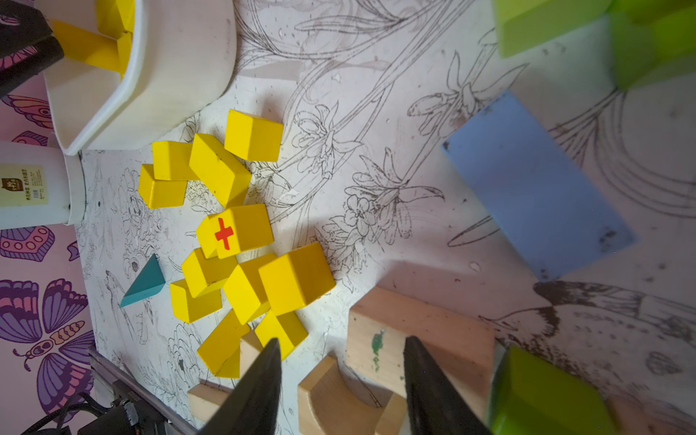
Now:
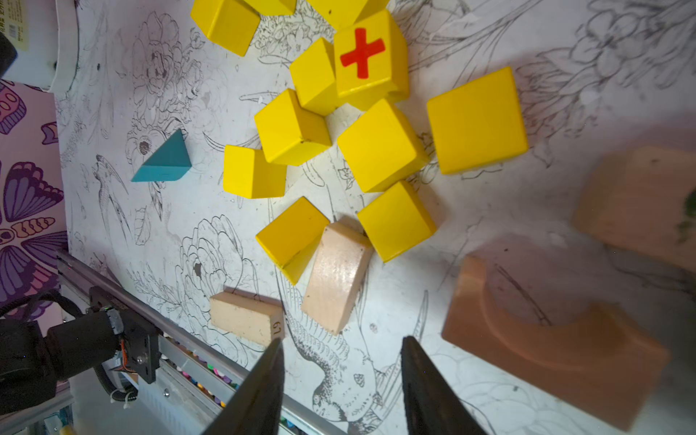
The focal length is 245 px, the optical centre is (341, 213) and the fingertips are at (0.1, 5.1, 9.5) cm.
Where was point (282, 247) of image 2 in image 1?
[214, 358]
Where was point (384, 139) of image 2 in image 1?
[243, 292]
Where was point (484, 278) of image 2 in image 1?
[311, 388]
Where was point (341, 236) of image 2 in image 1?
[250, 346]
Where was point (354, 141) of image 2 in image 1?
[230, 290]
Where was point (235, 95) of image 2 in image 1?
[182, 231]
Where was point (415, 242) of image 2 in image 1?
[291, 349]
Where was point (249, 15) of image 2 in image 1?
[177, 183]
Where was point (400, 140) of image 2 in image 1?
[251, 294]
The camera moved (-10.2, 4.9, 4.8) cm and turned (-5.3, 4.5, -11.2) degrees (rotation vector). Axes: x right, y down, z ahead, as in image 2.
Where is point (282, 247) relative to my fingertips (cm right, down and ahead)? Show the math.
Same point in image 1: (214, 358)
Lens distortion: small
Without the rotation = (214, 358) rotated by (5.3, -4.5, 11.2) degrees = (171, 306)
Parallax in x = 171 - 282 = -111 px
Pixels from centre = 171 - 341 = -170 px
Depth = (focal length · move right - pixels from centre · move ahead) / parallax = (245 · (-10.2) - (-170) · 4.8) / (-111) = (-2499 - (-816)) / (-111) = -1683 / (-111) = 15.2 cm
Right of the camera = (x - centre x) · depth / focal length = (282 - 341) · 15.2 / 245 = -3.7 cm
Down from the camera = (y - centre y) · depth / focal length = (247 - 213) · 15.2 / 245 = 2.1 cm
From the fingertips = (right, down, depth) - fingertips = (-3.7, 2.1, 15.2) - (0.1, 5.1, 9.5) = (-3.8, -3.0, 5.7) cm
Between the fingers? no
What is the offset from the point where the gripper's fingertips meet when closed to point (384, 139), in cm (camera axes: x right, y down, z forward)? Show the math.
Same point in image 1: (243, 292)
Lens distortion: small
Without the rotation = (243, 292) rotated by (5.3, -4.5, 11.2) degrees = (211, 248)
Parallax in x = 211 - 384 = -173 px
Pixels from centre = 211 - 341 = -130 px
Depth = (focal length · move right - pixels from centre · move ahead) / parallax = (245 · (-10.2) - (-130) · 4.8) / (-173) = (-2499 - (-624)) / (-173) = -1875 / (-173) = 10.8 cm
Right of the camera ≈ 1.9 cm
Down from the camera ≈ -3.1 cm
From the fingertips = (right, down, depth) - fingertips = (1.9, -3.1, 10.8) - (0.1, 5.1, 9.5) = (1.8, -8.2, 1.3) cm
Between the fingers? no
